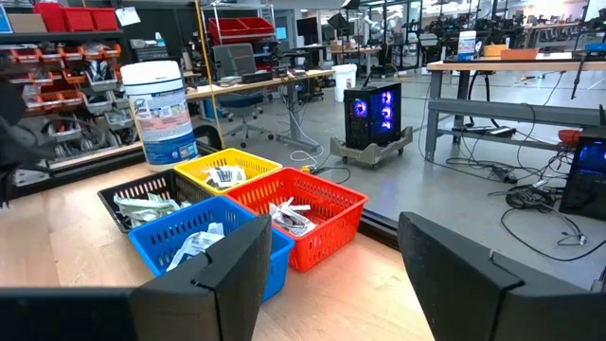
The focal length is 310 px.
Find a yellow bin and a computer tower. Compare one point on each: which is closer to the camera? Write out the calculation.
Yellow bin: pixel (258, 166), depth ≈ 51.9 cm
Computer tower: pixel (373, 102), depth ≈ 270.5 cm
Comparison: 51.9 < 270.5
Answer: yellow bin
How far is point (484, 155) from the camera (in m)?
2.765
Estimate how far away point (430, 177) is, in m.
2.504
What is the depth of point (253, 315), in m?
0.083
